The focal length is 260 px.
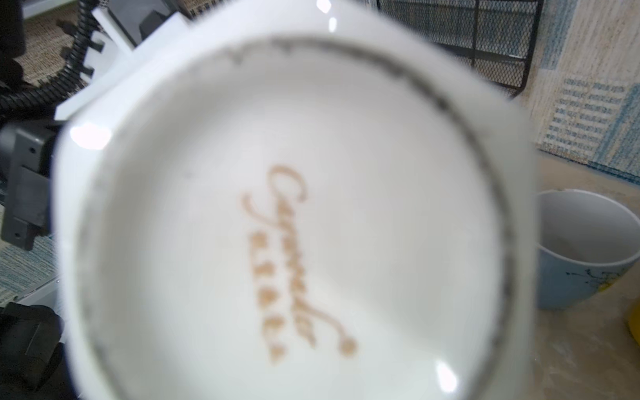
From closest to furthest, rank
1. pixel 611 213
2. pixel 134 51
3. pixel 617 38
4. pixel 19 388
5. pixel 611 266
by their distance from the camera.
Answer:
pixel 134 51, pixel 611 266, pixel 611 213, pixel 19 388, pixel 617 38

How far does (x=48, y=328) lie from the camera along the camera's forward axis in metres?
0.318

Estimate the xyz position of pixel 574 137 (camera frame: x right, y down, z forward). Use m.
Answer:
(0.391, -0.088, 0.423)

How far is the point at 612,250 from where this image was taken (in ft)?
0.813

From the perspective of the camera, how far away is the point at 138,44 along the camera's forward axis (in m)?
0.142

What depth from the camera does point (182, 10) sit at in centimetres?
14.8

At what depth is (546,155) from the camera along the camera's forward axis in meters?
0.441

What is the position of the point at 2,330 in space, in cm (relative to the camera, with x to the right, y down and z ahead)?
(-36.3, 13.9, 28.7)

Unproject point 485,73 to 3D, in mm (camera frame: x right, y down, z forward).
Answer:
(284, -203, 469)

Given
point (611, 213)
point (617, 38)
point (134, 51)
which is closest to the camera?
point (134, 51)

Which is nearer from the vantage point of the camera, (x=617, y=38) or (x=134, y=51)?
(x=134, y=51)

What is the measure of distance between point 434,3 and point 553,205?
0.415 metres

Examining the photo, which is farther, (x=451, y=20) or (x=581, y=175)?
(x=451, y=20)

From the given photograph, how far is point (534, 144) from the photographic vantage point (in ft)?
1.536

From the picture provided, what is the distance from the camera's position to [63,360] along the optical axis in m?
0.336

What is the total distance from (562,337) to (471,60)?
16.33 inches

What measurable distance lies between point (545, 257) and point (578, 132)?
296mm

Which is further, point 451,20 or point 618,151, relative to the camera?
point 451,20

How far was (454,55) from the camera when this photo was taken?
51.3 cm

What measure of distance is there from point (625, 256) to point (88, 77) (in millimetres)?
416

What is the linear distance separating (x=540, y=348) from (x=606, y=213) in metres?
0.136

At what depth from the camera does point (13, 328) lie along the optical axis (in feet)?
0.960

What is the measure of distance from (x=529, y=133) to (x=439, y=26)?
248 mm
